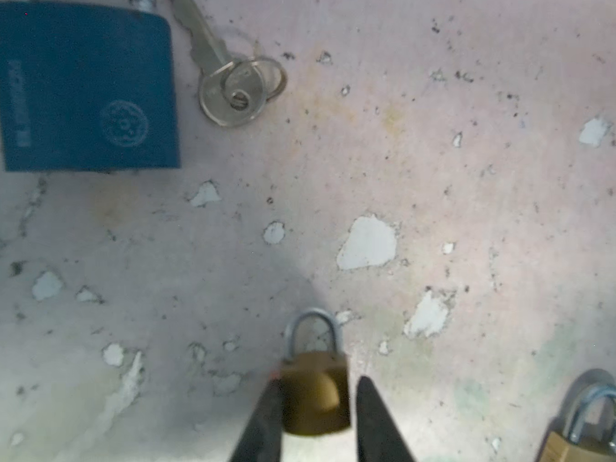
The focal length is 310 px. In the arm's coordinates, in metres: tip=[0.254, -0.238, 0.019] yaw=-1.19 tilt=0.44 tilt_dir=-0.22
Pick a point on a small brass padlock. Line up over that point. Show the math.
Small brass padlock: pixel (315, 394)
Spot straight below the gripper: (313, 393)
Offset right in the picture ≈ -0.002 m
Offset up in the picture ≈ 0.004 m
Picture right, in the arm's axes = (cos(yaw), sin(yaw)) = (cos(-1.19), sin(-1.19)) = (0.372, -0.928)
Picture up, in the arm's axes = (-sin(yaw), cos(yaw)) = (0.928, 0.372)
Move = offset right × picture right + offset up × picture up = -0.002 × (0.372, -0.928) + 0.004 × (0.928, 0.372) = (0.003, 0.003) m
Goal = tip + move = (0.254, -0.238) + (0.003, 0.003) = (0.257, -0.235) m
Distance to move = √(0.003² + 0.003²) = 0.004 m
Lined up before moving (within 0.02 m)? 0.004 < 0.02, so yes
